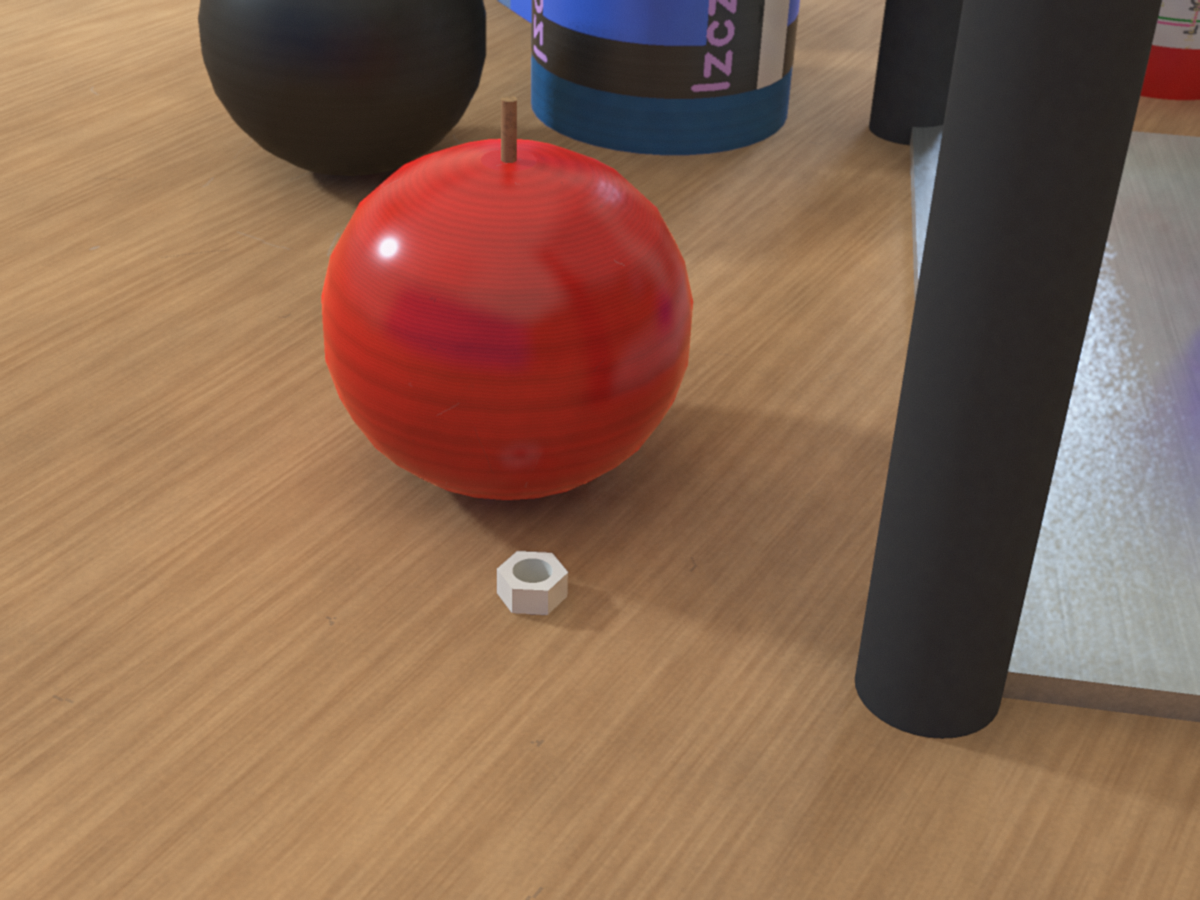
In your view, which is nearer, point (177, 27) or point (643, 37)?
point (643, 37)

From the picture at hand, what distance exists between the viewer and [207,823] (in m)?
0.209

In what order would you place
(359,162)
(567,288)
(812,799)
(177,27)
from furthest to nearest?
1. (177,27)
2. (359,162)
3. (567,288)
4. (812,799)

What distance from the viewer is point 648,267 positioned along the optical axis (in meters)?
0.248

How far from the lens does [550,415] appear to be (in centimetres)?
24.3

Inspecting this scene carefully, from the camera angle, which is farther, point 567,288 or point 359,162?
point 359,162

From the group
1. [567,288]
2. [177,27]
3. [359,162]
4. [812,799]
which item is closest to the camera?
[812,799]

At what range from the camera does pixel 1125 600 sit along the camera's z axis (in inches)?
9.75

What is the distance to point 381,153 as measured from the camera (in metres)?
0.363

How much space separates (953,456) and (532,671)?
0.237 feet

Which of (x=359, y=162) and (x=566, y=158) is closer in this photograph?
(x=566, y=158)

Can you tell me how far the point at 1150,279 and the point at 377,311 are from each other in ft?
0.598

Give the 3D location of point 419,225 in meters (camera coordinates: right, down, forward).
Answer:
(-0.028, -0.034, 0.243)

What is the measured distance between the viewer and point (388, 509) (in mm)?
270

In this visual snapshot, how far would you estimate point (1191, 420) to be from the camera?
29.4 centimetres

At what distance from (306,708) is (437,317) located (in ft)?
0.199

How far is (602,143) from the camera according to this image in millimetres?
405

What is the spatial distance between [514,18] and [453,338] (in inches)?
10.91

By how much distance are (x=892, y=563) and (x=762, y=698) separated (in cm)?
3.1

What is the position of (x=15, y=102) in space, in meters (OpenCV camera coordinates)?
(-0.154, -0.091, 0.418)

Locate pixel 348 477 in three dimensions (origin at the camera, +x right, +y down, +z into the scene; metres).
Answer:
(-0.044, 0.005, 0.277)

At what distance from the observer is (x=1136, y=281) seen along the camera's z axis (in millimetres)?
341

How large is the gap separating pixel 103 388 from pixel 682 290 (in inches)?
4.56
